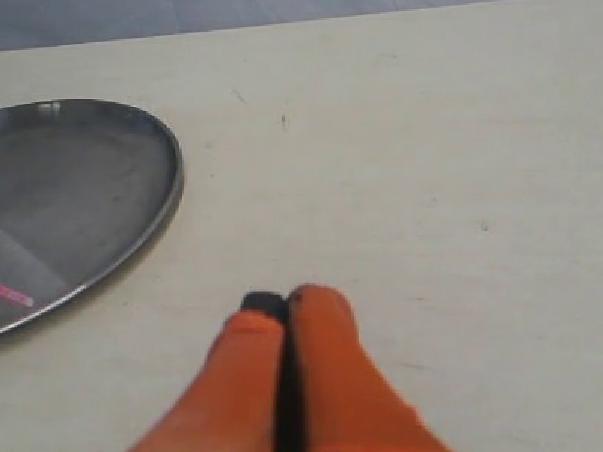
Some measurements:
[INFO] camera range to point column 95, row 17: 32.4 in
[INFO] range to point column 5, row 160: 21.8 in
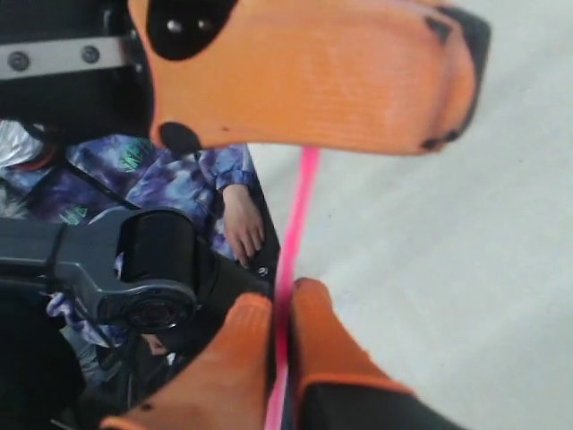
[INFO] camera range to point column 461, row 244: 15.4 in
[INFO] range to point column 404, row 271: 16.3 in
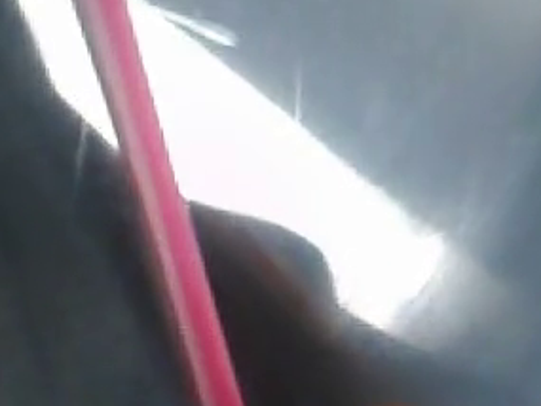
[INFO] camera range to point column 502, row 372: 5.3 in
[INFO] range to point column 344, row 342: 5.1 in
